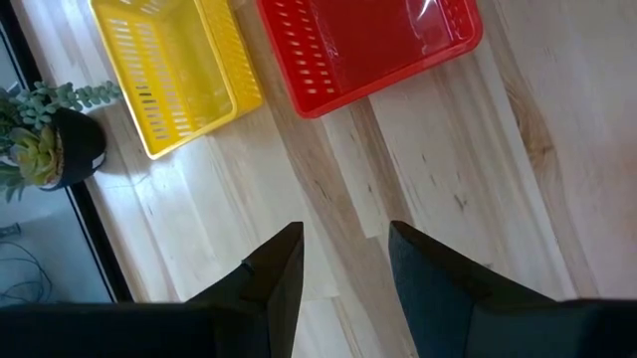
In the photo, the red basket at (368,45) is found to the right of the gripper.
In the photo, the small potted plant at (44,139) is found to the left of the gripper.
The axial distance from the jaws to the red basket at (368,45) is 17 centimetres.
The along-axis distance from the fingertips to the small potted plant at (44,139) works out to 24 centimetres.
